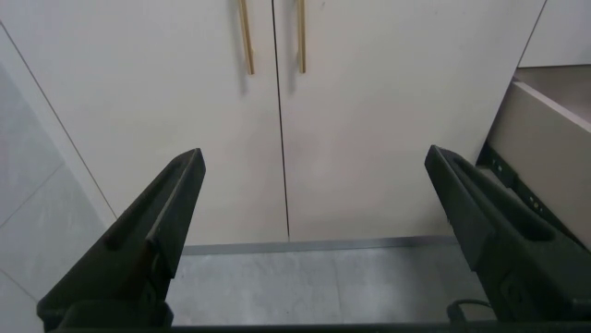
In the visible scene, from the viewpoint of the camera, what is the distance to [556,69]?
50.5 centimetres

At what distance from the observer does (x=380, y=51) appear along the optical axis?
1.550 ft

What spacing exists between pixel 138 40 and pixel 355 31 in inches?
12.97

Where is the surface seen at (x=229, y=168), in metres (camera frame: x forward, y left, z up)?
(0.611, 0.131, 0.001)

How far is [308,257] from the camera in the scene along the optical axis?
2.757ft

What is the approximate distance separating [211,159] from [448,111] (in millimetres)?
453

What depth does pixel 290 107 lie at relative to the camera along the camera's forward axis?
1.740 ft

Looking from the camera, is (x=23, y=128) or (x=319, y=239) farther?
(x=319, y=239)

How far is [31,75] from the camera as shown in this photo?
0.486 metres

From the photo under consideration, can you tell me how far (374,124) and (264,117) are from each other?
201mm

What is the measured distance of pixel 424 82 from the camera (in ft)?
1.663

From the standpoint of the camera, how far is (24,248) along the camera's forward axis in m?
0.506

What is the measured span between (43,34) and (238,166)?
364 mm

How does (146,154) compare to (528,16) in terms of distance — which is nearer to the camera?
(528,16)

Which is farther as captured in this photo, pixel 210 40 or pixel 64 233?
pixel 64 233

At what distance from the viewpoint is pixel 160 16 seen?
1.421 feet

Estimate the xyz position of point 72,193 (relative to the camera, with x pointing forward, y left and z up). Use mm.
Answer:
(603, 447, -49)

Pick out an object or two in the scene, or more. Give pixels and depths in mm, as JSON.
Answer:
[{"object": "cabinet doors", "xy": [276, 110], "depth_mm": 532}]
